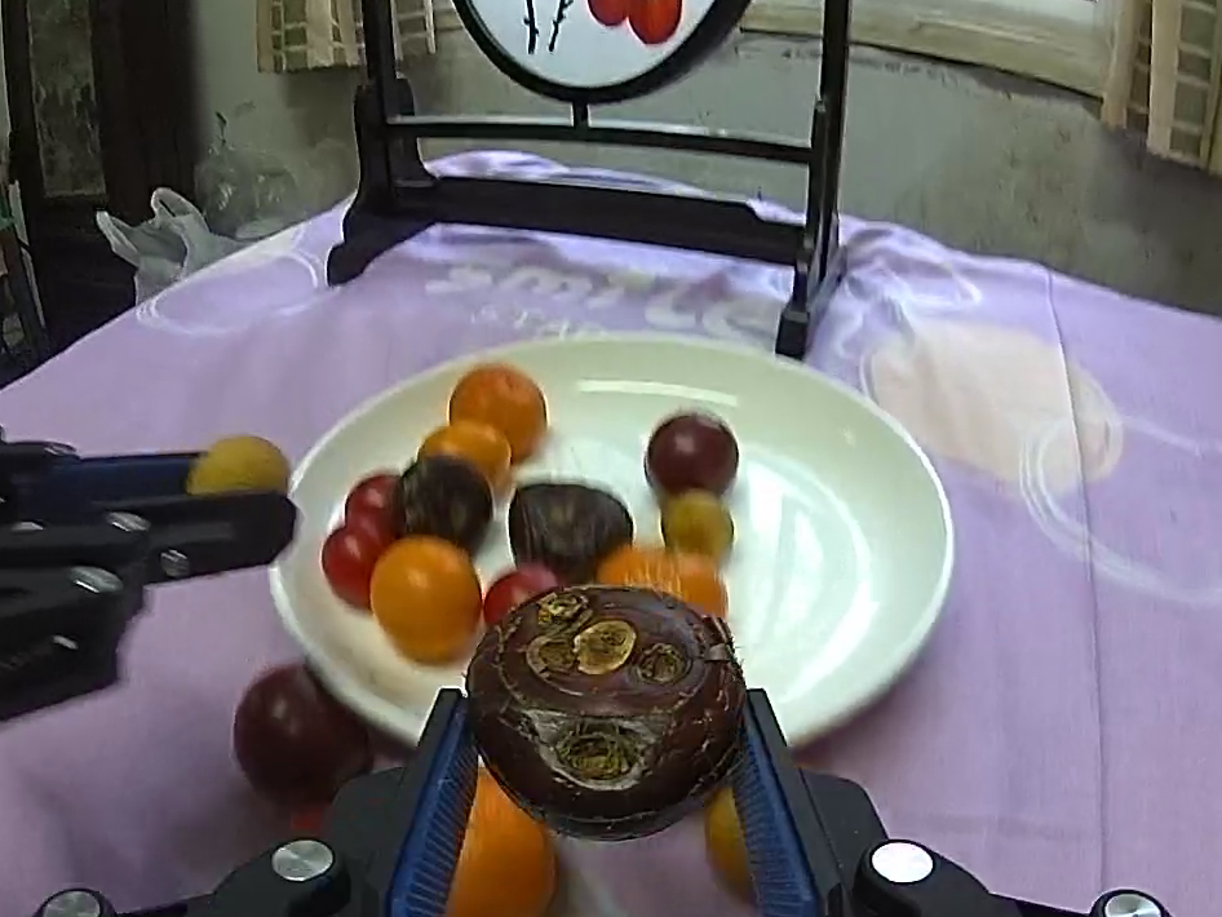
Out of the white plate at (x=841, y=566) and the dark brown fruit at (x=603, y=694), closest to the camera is the dark brown fruit.
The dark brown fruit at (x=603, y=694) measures 3.9 cm across.
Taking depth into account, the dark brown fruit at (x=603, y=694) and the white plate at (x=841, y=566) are 20.5 cm apart.
